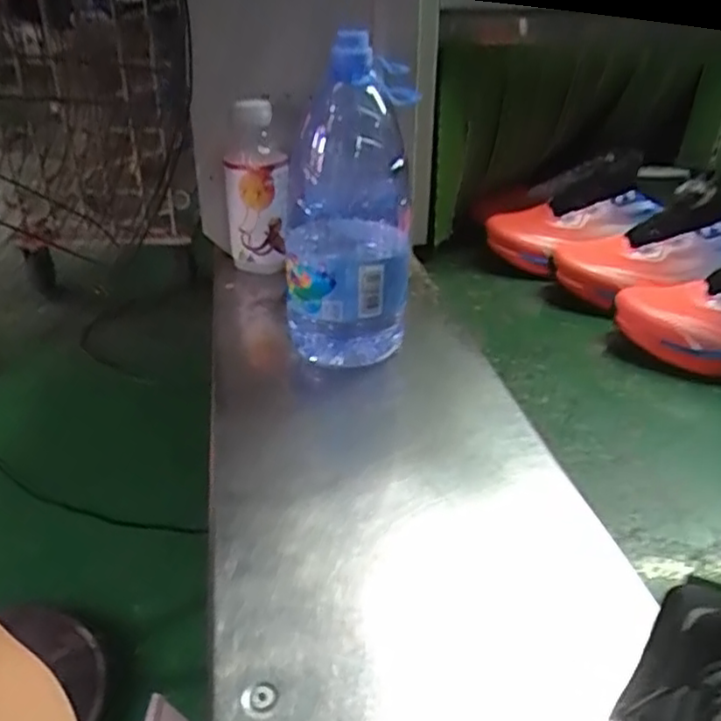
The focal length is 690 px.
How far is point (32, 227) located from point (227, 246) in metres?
1.707

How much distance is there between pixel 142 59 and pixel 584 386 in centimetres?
181.6

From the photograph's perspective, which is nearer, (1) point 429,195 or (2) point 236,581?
(2) point 236,581

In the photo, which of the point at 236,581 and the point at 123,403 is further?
the point at 123,403

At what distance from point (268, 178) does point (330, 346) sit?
21.5 cm

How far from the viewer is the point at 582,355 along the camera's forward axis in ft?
2.265

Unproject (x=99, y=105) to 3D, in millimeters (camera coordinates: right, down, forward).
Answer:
(-789, -770, 2081)

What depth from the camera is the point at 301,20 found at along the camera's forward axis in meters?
0.686

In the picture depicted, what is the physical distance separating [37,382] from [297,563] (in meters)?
1.721

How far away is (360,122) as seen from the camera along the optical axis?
0.573 meters

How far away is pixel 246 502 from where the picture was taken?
439 millimetres

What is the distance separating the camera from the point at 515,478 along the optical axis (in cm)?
46.3

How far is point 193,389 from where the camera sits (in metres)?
1.820

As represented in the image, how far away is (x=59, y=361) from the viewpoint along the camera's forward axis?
195.0 centimetres

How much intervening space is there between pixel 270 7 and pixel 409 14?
0.593 ft

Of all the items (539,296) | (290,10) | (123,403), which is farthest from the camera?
(123,403)

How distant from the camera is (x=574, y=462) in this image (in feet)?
1.708

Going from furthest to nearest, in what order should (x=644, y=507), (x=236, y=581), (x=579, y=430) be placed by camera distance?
(x=579, y=430) > (x=644, y=507) > (x=236, y=581)

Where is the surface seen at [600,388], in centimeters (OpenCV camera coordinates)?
(21.9, 2.6, 62.9)

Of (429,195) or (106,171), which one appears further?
(106,171)

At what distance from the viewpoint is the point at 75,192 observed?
7.140 feet

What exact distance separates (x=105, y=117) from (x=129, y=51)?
0.674ft

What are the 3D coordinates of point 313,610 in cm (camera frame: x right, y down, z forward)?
(-2.5, 13.4, 37.1)
